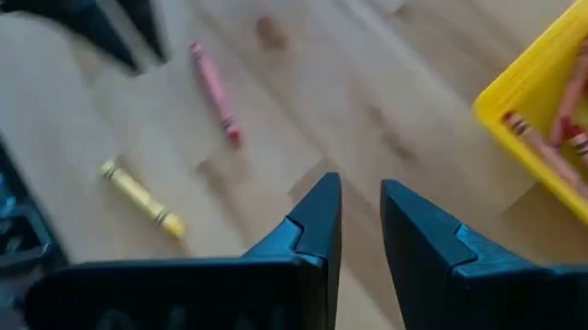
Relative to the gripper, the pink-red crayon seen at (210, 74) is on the left.
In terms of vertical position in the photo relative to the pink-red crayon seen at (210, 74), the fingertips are further down.
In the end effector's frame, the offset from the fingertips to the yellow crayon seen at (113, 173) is 7.7 inches left, 3.2 inches down and 6.7 inches forward.
